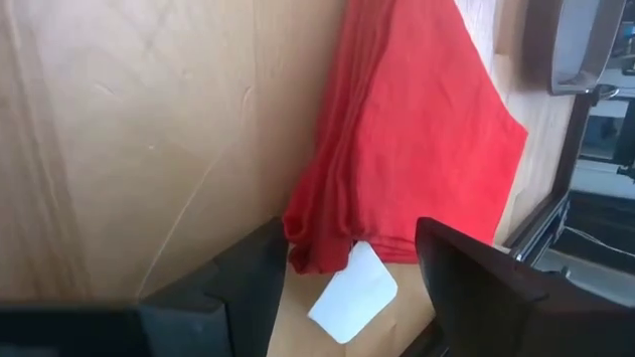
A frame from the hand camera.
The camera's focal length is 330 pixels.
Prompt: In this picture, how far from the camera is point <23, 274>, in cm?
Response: 6.0 centimetres

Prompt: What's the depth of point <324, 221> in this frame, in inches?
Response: 3.9 inches

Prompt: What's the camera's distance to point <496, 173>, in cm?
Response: 22.2 centimetres

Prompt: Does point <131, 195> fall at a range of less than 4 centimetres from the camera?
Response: no

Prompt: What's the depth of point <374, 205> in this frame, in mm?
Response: 117 millimetres

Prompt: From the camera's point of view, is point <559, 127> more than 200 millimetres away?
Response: yes

